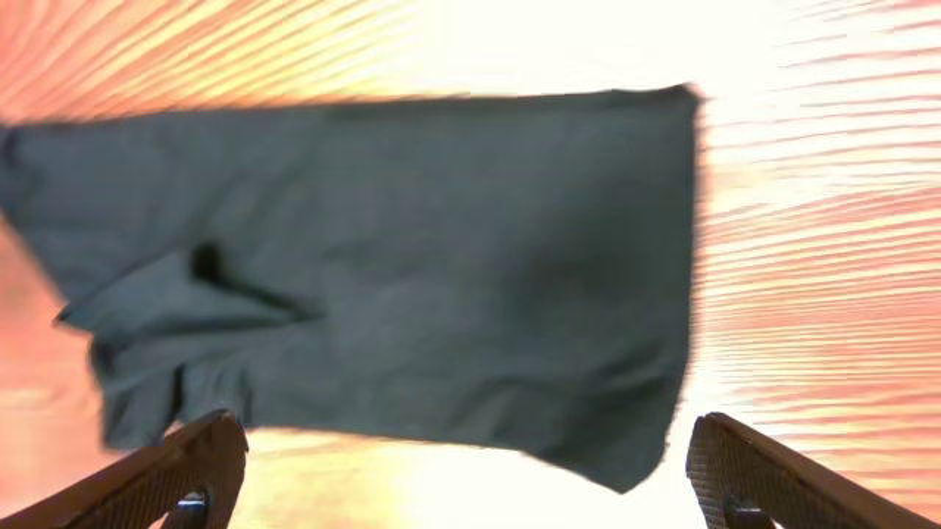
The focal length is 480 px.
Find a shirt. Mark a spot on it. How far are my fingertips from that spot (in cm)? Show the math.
Where the fingertips would meet: at (465, 437), depth ≈ 9.5 cm
Shirt: at (412, 252), depth ≈ 27.4 cm
Forward = object depth - fingertip depth = 27.4 - 9.5 = 17.9 cm
Right of the fingertips ≈ -3.1 cm
Down from the fingertips ≈ -4.1 cm
Distance = sqrt(forward^2 + right^2 + down^2) = sqrt(17.9^2 + (-3.1)^2 + (-4.1)^2) = 18.6 cm
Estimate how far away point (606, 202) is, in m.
0.235
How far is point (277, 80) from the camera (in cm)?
27.6
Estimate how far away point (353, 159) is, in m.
0.273
